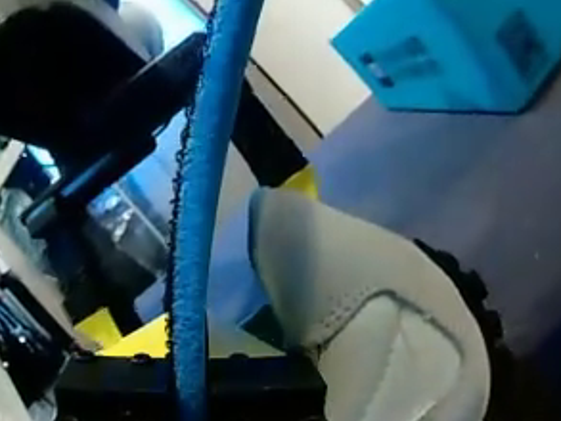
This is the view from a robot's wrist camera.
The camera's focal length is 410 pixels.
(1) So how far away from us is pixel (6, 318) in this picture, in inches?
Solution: 37.2 in.
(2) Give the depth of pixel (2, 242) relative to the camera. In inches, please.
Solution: 90.7 in.
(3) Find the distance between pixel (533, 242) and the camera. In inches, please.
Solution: 7.0 in.
